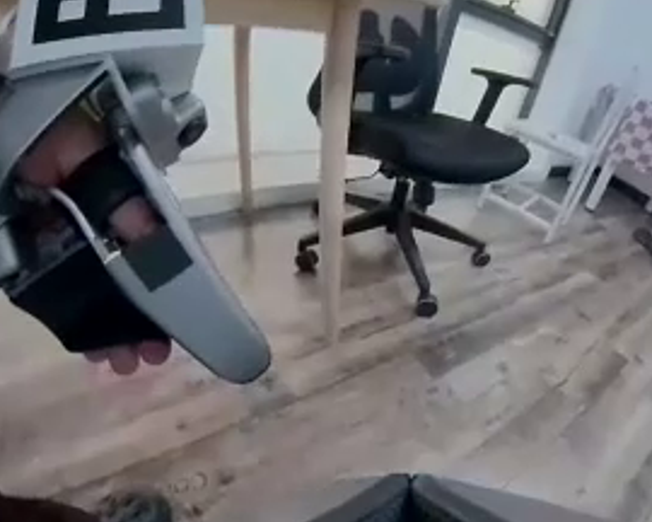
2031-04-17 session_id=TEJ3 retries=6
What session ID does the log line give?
The session ID is TEJ3.
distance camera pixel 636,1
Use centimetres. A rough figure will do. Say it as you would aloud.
One hundred sixty-two centimetres.
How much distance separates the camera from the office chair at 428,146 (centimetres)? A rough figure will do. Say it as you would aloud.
Seventy-seven centimetres.
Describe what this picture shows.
A hand holds a grey device with a black-and-white marker on it, near a wooden table leg, with a black wheeled chair and a white chair on a wood-look floor behind.
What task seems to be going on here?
Someone seems to be moving a hand-held gripper device around near a table, but the exact task isn't clear.
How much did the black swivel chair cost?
I can't tell the price of the chair from a photo.
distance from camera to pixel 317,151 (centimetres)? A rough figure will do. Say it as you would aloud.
One hundred seventy-two centimetres.
